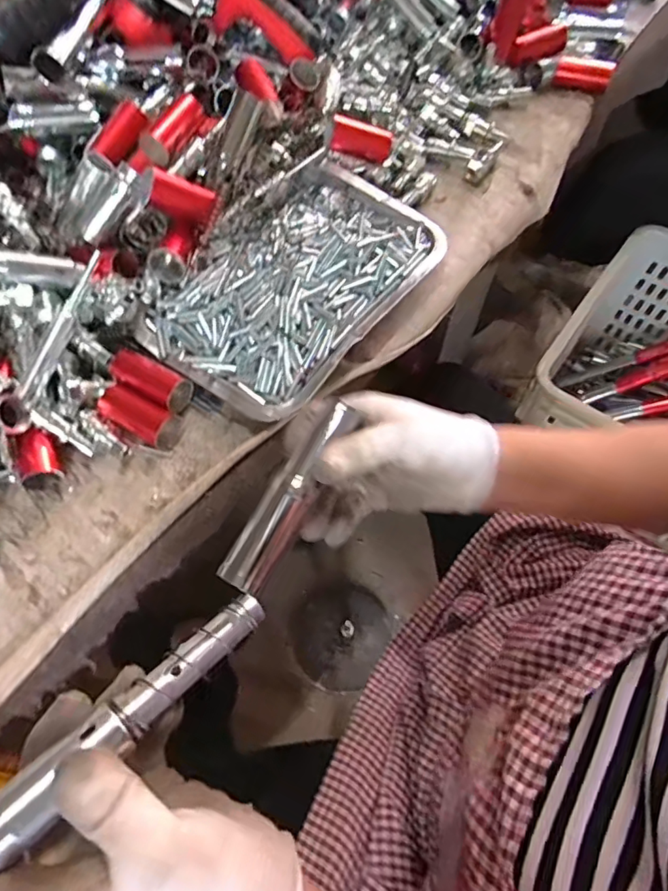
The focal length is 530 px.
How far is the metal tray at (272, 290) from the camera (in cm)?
46.6
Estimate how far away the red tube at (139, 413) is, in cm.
42.8
